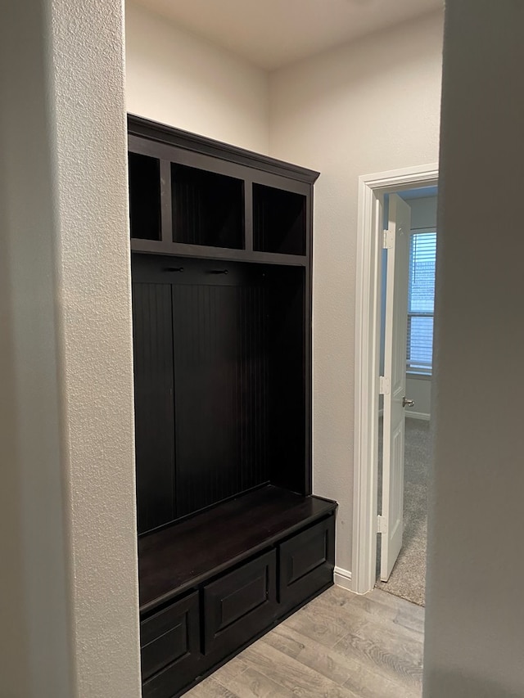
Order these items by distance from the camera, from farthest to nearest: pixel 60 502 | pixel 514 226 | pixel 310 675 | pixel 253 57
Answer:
1. pixel 253 57
2. pixel 310 675
3. pixel 60 502
4. pixel 514 226

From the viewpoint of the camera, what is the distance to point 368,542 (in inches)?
113

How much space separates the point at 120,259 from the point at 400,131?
1.85m

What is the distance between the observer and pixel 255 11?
2.32 meters

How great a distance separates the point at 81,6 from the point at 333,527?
8.64 ft

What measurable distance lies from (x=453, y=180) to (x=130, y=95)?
2152mm

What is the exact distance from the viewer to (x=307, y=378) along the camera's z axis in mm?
2965

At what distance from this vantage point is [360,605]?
2.78 metres

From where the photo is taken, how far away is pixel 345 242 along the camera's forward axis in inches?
110

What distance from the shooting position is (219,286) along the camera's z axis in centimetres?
274

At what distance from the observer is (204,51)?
2.61 m

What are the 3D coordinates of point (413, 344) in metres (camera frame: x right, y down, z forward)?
(1.94, -0.05, 6.79)

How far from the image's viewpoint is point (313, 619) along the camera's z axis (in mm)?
2652

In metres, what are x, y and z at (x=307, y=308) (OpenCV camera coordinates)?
(0.25, -0.22, 2.93)

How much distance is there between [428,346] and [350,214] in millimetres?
4141

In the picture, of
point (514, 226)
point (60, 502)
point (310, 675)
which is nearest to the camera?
point (514, 226)

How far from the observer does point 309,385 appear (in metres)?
2.98

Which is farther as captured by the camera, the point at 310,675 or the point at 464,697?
the point at 310,675

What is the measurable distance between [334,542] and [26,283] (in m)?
2.33

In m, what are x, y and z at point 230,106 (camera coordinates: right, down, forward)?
(-0.17, -1.29, 2.80)

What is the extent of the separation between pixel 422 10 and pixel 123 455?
2.33 meters

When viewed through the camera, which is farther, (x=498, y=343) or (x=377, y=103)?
(x=377, y=103)

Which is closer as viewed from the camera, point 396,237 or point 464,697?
point 464,697
